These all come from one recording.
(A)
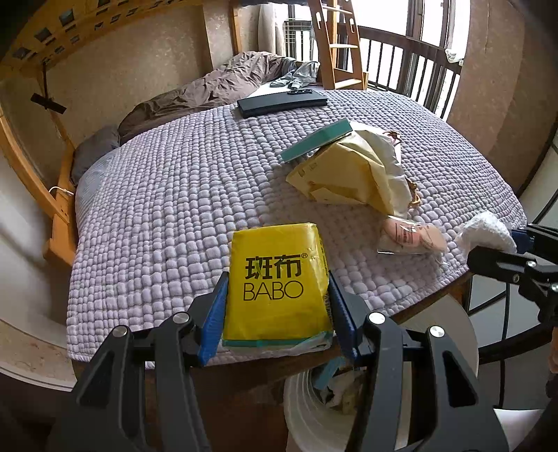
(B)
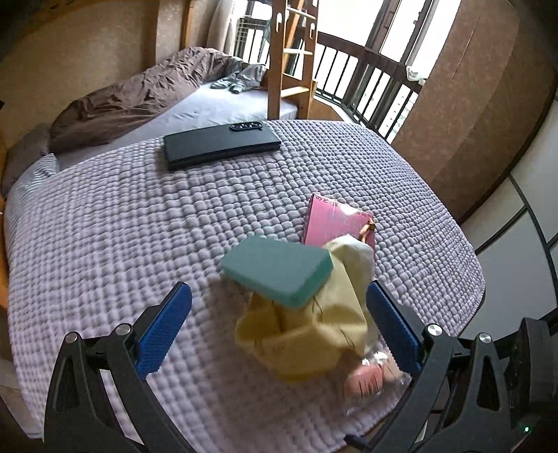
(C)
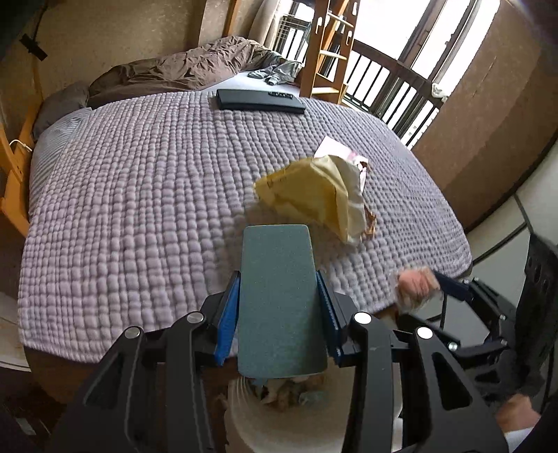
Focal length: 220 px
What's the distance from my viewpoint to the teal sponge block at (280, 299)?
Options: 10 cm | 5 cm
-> 10 cm
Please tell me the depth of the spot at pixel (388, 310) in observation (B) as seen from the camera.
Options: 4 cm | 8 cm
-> 8 cm
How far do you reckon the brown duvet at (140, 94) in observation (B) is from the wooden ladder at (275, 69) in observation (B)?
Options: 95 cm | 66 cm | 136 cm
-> 95 cm
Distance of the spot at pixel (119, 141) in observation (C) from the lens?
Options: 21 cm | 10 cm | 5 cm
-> 21 cm
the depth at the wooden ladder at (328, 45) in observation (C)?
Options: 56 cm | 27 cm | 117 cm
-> 117 cm
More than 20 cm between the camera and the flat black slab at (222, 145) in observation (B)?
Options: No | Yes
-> Yes
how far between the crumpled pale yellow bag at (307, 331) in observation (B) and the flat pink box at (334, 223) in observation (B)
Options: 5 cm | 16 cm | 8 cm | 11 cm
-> 11 cm
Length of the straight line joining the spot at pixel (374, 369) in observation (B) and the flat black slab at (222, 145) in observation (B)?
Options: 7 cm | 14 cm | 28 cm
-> 28 cm
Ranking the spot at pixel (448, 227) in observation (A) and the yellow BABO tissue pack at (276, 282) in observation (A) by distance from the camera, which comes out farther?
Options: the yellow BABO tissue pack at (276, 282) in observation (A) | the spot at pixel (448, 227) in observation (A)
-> the spot at pixel (448, 227) in observation (A)
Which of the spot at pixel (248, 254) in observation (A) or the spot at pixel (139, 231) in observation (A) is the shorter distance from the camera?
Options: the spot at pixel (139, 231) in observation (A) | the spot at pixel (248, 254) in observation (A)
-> the spot at pixel (248, 254) in observation (A)
